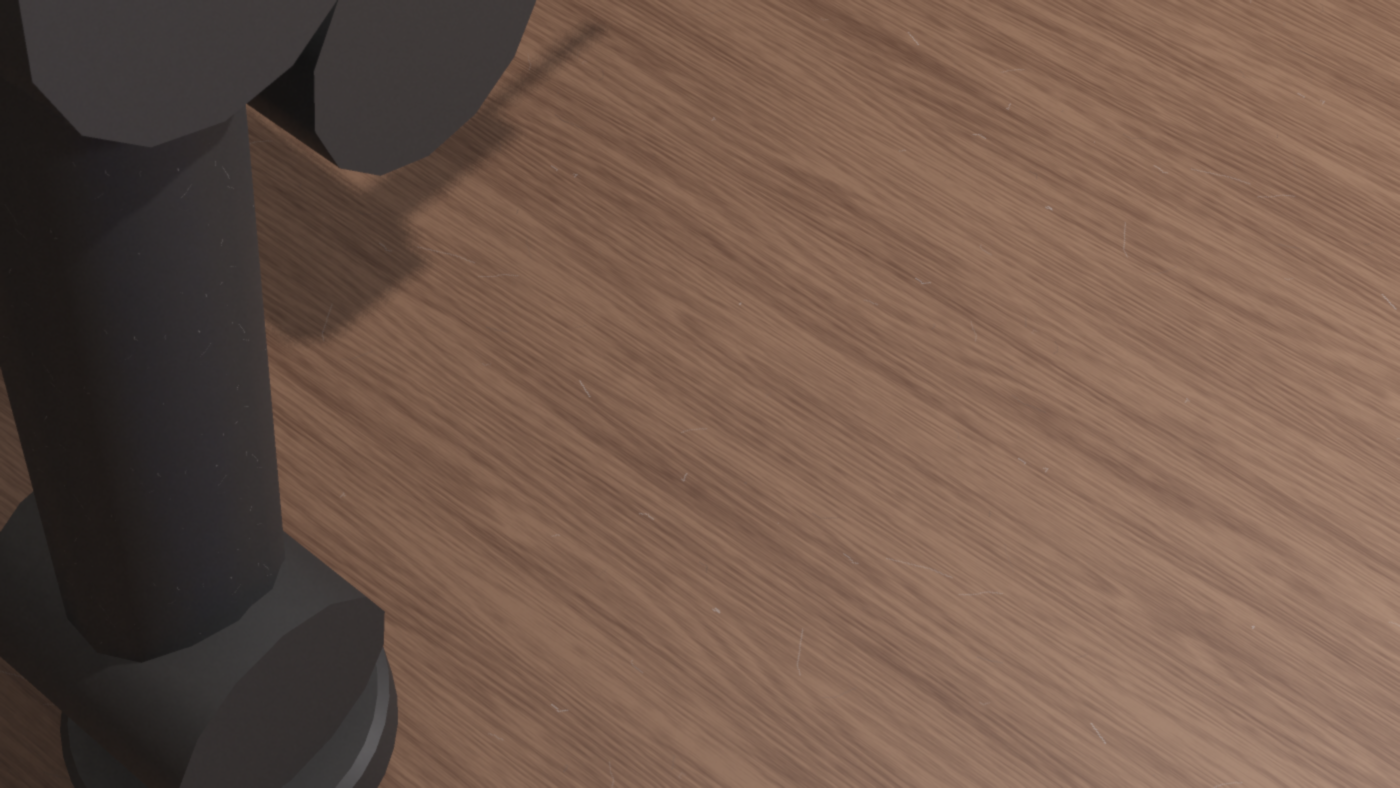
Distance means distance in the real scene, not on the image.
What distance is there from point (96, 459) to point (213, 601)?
8.5 cm

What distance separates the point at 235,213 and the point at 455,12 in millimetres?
101

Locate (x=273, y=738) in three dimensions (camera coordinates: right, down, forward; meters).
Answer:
(-0.150, 0.121, 0.623)

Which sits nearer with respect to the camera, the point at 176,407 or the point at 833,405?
the point at 176,407

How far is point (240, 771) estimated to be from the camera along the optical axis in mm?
616

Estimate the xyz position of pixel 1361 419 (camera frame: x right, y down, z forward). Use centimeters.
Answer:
(30.2, 1.2, 81.0)

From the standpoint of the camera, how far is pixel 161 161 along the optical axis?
42.5 centimetres

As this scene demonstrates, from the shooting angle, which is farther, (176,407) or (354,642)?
(354,642)

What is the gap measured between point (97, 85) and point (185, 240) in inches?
3.32

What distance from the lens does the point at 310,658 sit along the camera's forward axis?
611 millimetres

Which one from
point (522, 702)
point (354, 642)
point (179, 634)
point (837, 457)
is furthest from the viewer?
point (837, 457)

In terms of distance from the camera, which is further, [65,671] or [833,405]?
[833,405]

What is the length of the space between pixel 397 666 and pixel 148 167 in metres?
0.36

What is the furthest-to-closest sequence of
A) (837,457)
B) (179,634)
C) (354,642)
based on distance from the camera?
1. (837,457)
2. (354,642)
3. (179,634)

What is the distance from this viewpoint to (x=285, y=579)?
0.60m

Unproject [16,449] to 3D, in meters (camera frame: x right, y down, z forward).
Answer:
(-0.304, 0.025, 0.791)

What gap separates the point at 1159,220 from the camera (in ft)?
2.85

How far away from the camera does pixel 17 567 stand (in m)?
0.60

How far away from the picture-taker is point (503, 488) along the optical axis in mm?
785

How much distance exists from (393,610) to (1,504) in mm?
182

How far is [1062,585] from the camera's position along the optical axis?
76.4 cm

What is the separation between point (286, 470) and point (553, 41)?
277 millimetres

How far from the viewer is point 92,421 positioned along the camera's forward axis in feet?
1.60
